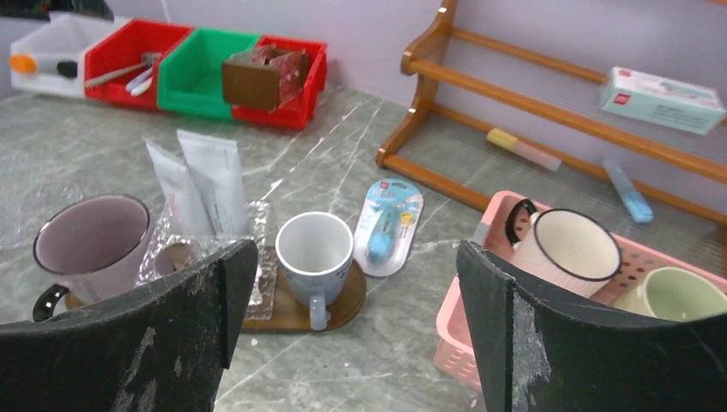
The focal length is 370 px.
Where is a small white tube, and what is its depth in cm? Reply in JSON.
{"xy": [180, 190], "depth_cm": 30.5}
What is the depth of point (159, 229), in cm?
33.3
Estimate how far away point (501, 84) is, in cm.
54.5
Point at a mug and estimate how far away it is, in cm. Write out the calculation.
Position in the image: (567, 253)
Endpoints: (505, 221), (617, 270)
Span in pixels = sqrt((617 - 505)^2 + (270 - 221)^2) = 122 px
True span ≈ 12.4 cm
Distance = focal length * true span / span in pixels = 370 * 12.4 / 122 = 37.6 cm
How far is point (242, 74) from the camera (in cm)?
50.8
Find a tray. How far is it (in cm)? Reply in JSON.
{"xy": [645, 259], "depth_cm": 39.7}
